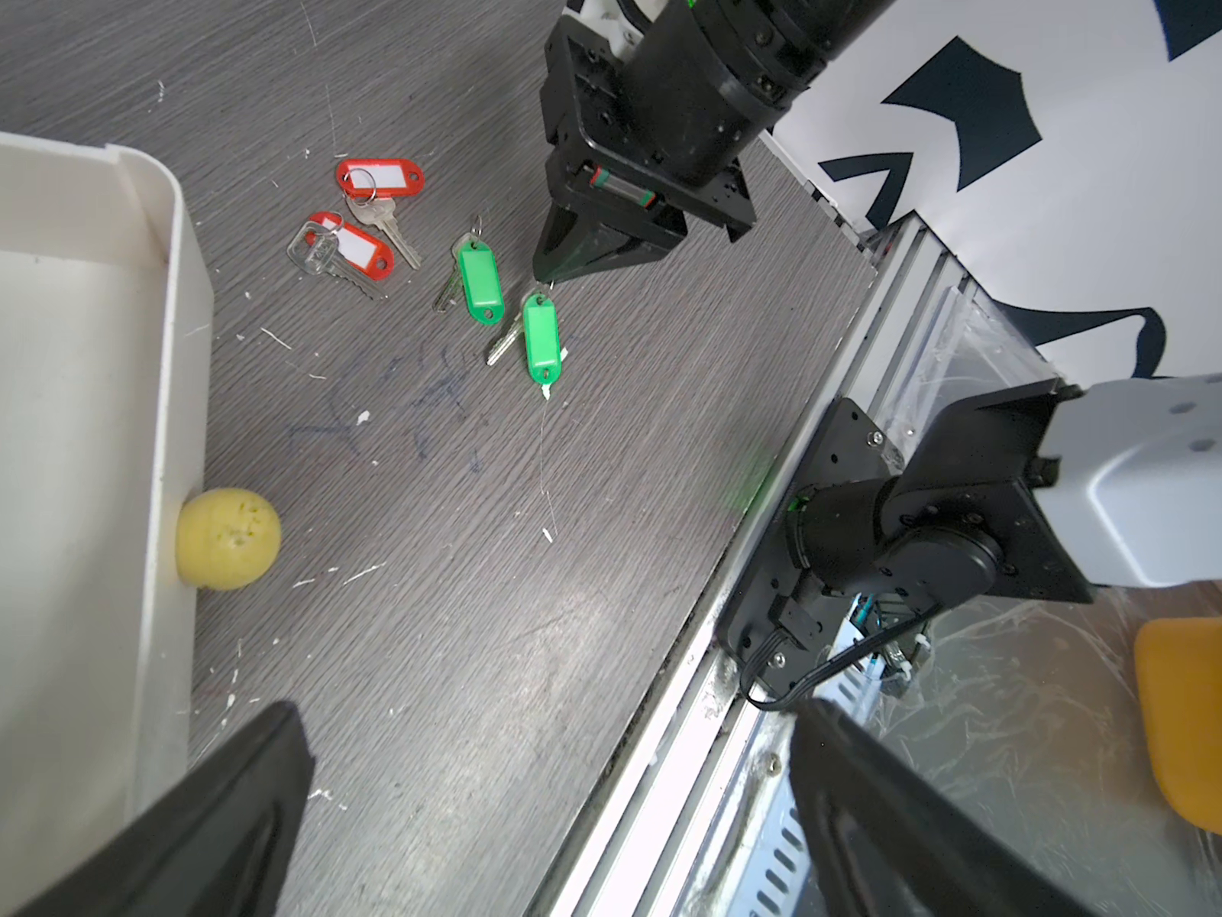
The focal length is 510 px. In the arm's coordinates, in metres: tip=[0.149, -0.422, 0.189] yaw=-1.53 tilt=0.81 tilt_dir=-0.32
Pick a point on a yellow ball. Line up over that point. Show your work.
Yellow ball: at (227, 533)
Going straight down, the gripper lands at: (418, 649)
Gap right in the image ~ -0.070 m
Gap up in the image ~ 0.039 m
Image right, in the arm's axes = (cos(yaw), sin(yaw)) = (cos(-1.53), sin(-1.53)) = (0.041, -0.999)
Image up, in the arm's axes = (-sin(yaw), cos(yaw)) = (0.999, 0.041)
Move = gap right * image right + gap up * image up = -0.070 * (0.041, -0.999) + 0.039 * (0.999, 0.041) = (0.036, 0.072) m
New position = tip + move = (0.149, -0.422) + (0.036, 0.072) = (0.185, -0.350) m
Length of the move = sqrt(0.036**2 + 0.072**2) = 0.080 m
Lined up before the move (within 0.02 m)? 0.080 >= 0.02, so no
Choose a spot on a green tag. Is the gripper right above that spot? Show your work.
Green tag: at (538, 310)
Going straight down, the gripper lands at: (418, 649)
Gap right in the image ~ 0.057 m
Gap up in the image ~ 0.177 m
Image right, in the arm's axes = (cos(yaw), sin(yaw)) = (cos(-1.53), sin(-1.53)) = (0.041, -0.999)
Image up, in the arm's axes = (-sin(yaw), cos(yaw)) = (0.999, 0.041)
Move = gap right * image right + gap up * image up = 0.057 * (0.041, -0.999) + 0.177 * (0.999, 0.041) = (0.179, -0.050) m
New position = tip + move = (0.149, -0.422) + (0.179, -0.050) = (0.328, -0.472) m
Length of the move = sqrt(0.179**2 + (-0.050)**2) = 0.186 m
Lined up (within 0.02 m)? 0.186 >= 0.02, so no
